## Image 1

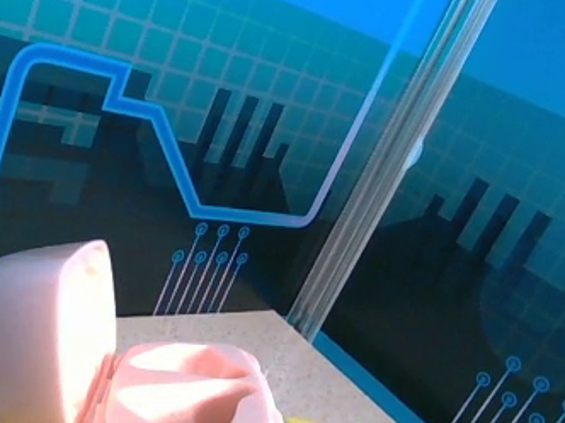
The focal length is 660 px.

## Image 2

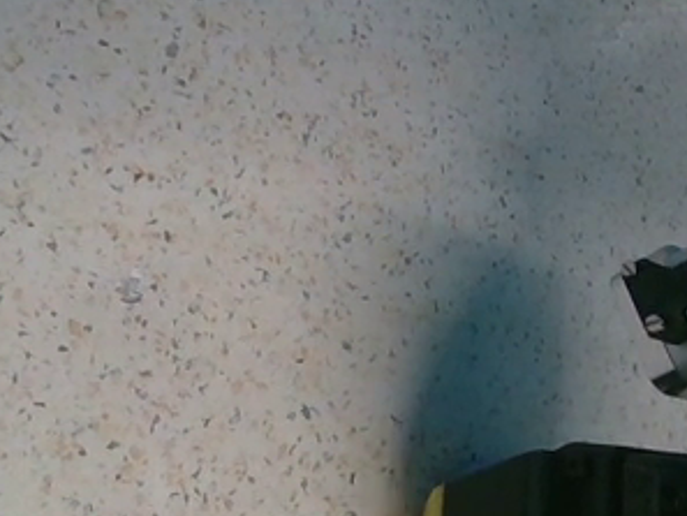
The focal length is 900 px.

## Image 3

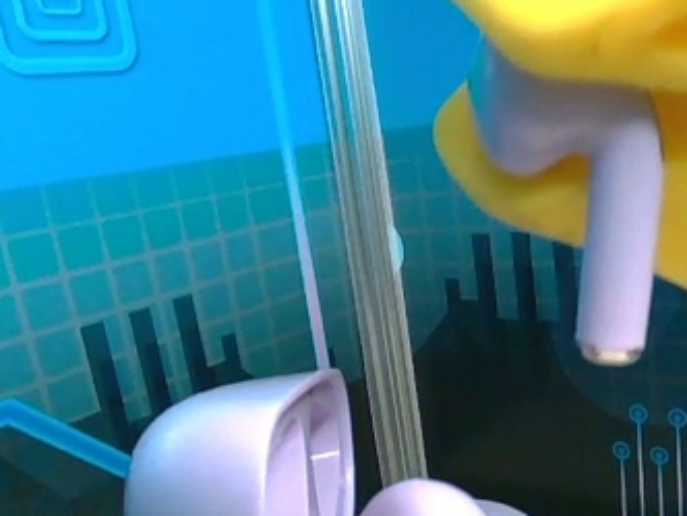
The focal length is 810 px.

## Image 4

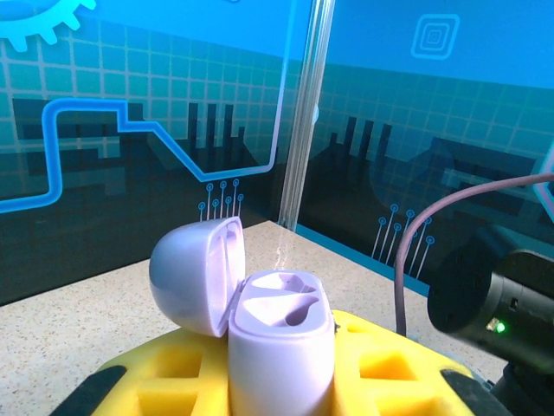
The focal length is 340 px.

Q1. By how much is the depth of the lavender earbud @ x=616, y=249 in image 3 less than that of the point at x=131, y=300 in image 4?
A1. 18.4 inches

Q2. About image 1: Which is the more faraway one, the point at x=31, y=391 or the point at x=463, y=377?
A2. the point at x=463, y=377

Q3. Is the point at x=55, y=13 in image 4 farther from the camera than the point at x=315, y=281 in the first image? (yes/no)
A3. no

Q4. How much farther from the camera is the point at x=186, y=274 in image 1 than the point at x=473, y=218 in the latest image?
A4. 7.0 inches

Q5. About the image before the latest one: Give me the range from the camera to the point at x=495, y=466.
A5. 32.3 inches

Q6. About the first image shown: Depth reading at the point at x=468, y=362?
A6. 34.2 inches

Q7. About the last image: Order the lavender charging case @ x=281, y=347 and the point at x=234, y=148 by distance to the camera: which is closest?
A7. the lavender charging case @ x=281, y=347

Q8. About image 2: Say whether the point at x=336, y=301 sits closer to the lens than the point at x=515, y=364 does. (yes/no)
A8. yes

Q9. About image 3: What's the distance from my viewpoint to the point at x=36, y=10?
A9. 24.1 inches

